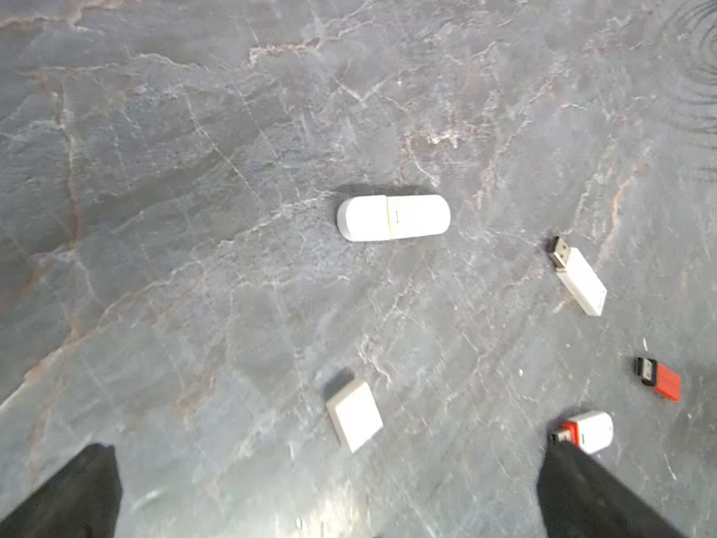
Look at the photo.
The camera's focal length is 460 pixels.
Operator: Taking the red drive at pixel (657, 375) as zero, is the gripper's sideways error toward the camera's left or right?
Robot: Left.
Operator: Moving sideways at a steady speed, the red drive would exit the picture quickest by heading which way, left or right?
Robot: Right.
